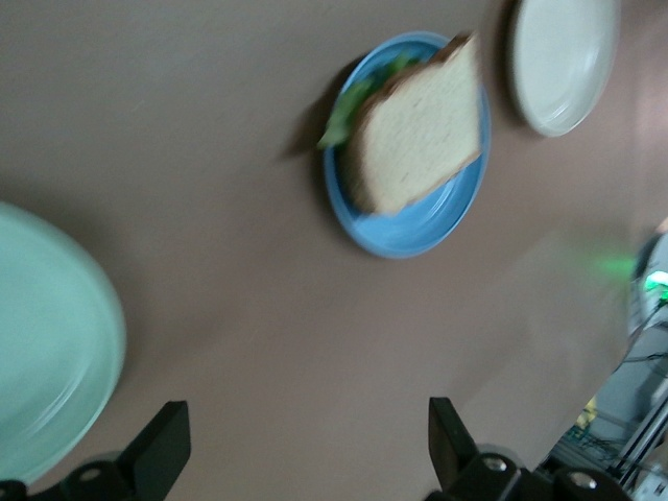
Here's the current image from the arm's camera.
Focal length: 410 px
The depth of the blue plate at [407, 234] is 422 millimeters.
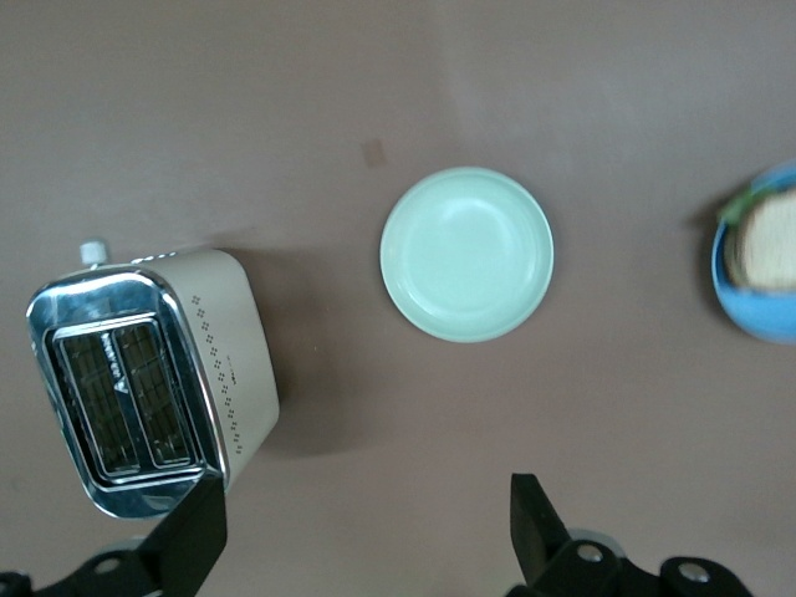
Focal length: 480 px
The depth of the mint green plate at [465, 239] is 571 millimeters.
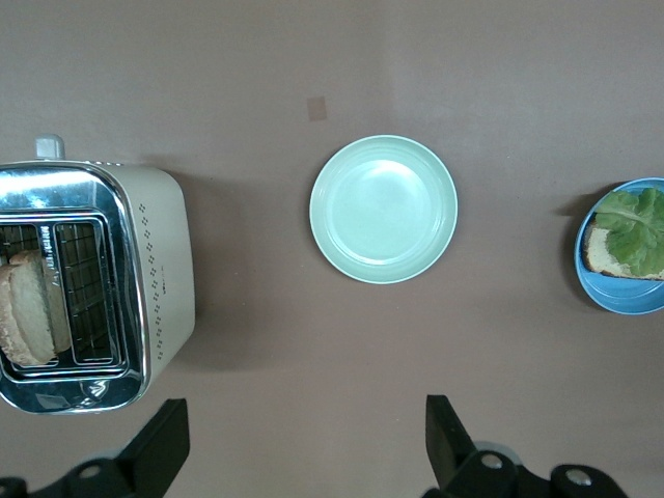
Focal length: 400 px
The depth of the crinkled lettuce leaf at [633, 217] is 558 millimeters.
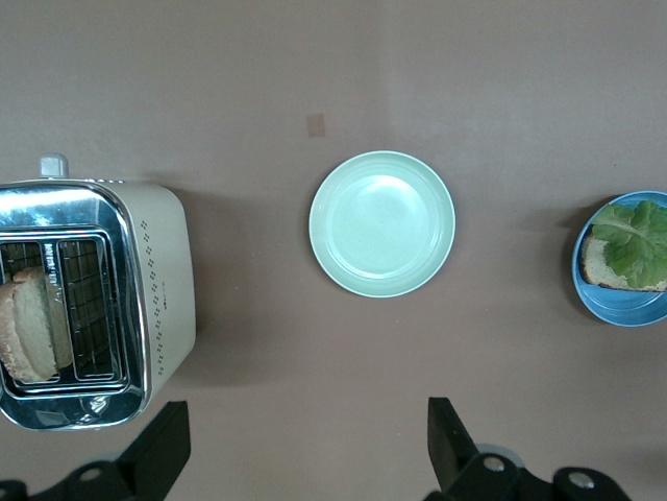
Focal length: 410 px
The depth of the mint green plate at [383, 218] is 564 millimeters.
